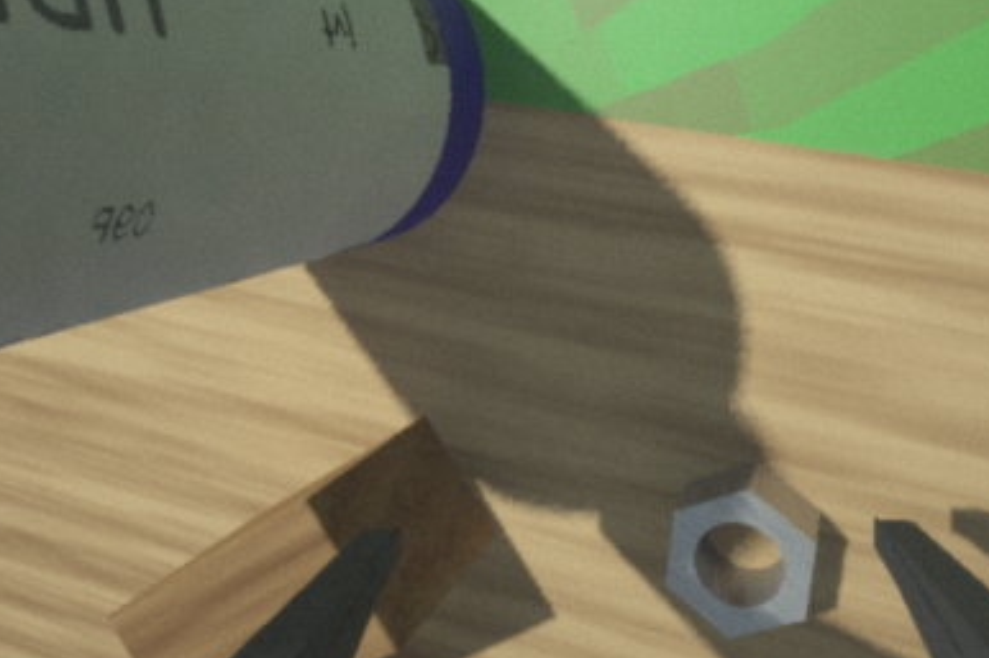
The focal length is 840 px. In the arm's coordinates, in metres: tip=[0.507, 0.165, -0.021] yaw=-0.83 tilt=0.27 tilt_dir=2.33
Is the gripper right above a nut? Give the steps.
Nut: at (731, 582)
Spot straight below the gripper: (693, 427)
Error right in the picture ≈ 0.008 m
Error up in the picture ≈ -0.028 m
Picture right, in the arm's axes = (cos(yaw), sin(yaw)) = (cos(-0.83), sin(-0.83)) = (0.675, -0.738)
Picture up, in the arm's axes = (-sin(yaw), cos(yaw)) = (0.738, 0.675)
Move = error right · picture right + error up · picture up = 0.008 · (0.675, -0.738) + (-0.028) · (0.738, 0.675) = (-0.015, -0.025) m
Goal = tip + move = (0.507, 0.165) + (-0.015, -0.025) = (0.492, 0.140) m
Distance to move = √((-0.015)² + (-0.025)²) = 0.029 m
Lined up (within 0.02 m)? 0.029 ≥ 0.02, so no
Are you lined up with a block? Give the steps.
Block: at (295, 546)
Spot straight below the gripper: (693, 427)
Error right in the picture ≈ -0.061 m
Error up in the picture ≈ -0.011 m
Picture right, in the arm's axes = (cos(yaw), sin(yaw)) = (cos(-0.83), sin(-0.83)) = (0.675, -0.738)
Picture up, in the arm's axes = (-sin(yaw), cos(yaw)) = (0.738, 0.675)
Move = error right · picture right + error up · picture up = -0.061 · (0.675, -0.738) + (-0.011) · (0.738, 0.675) = (-0.049, 0.038) m
Goal = tip + move = (0.507, 0.165) + (-0.049, 0.038) = (0.458, 0.203) m
Distance to move = √((-0.049)² + 0.038²) = 0.062 m
Lined up (within 0.02 m)? 0.062 ≥ 0.02, so no
